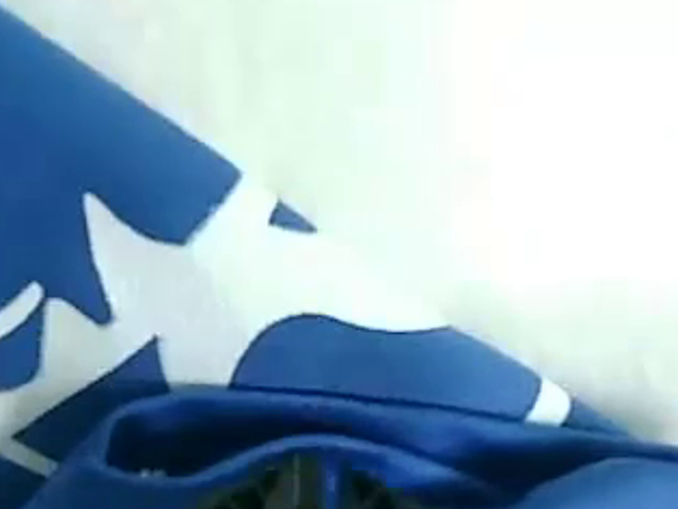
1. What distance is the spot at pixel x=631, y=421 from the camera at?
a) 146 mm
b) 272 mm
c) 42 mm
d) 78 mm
a
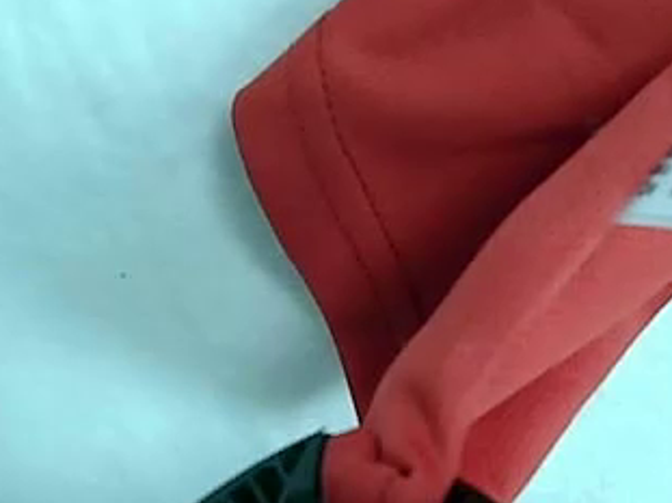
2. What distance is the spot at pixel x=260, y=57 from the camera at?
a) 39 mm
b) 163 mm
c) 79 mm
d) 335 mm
b
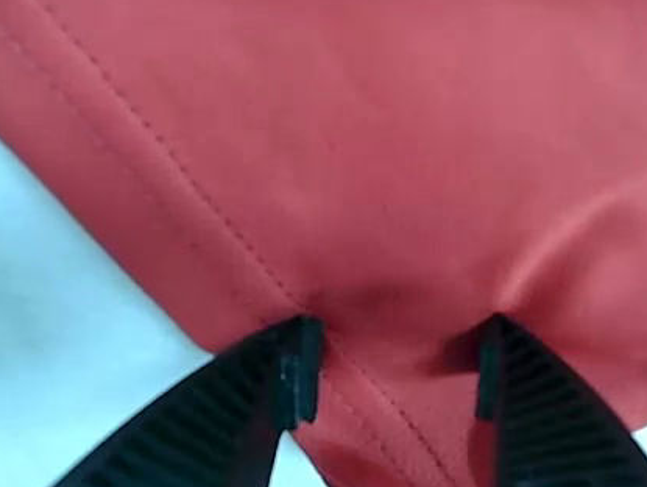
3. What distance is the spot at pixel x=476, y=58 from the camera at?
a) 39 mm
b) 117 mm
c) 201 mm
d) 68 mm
b
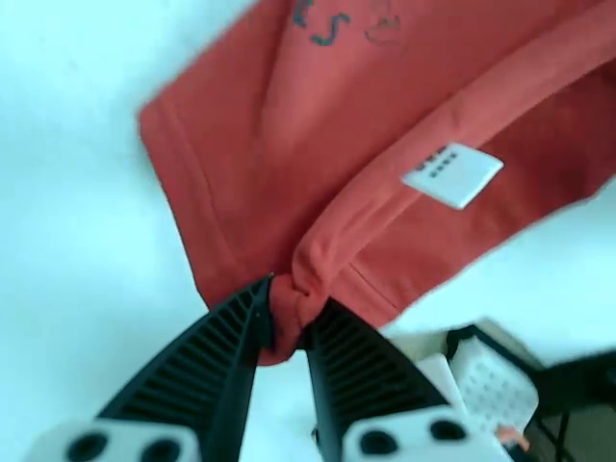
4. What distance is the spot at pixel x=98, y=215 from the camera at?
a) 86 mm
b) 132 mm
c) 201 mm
c
